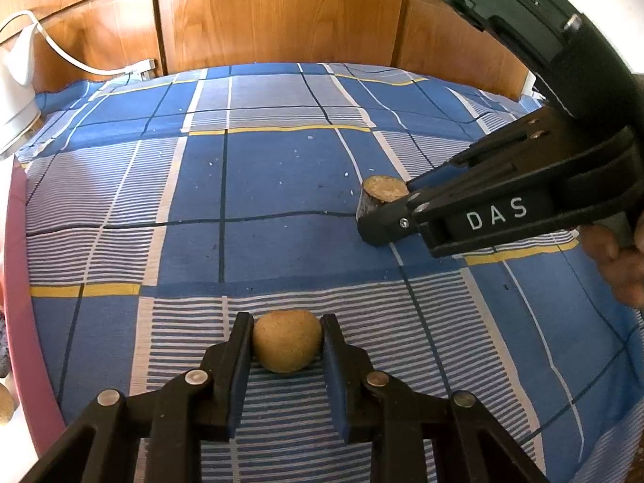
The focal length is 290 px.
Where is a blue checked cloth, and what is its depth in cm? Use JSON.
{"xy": [286, 181], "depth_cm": 19.3}
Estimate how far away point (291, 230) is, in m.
0.165
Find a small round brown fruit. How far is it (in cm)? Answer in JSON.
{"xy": [286, 346], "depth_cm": 10.3}
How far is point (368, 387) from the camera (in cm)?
7.3
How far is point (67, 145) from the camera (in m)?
0.223
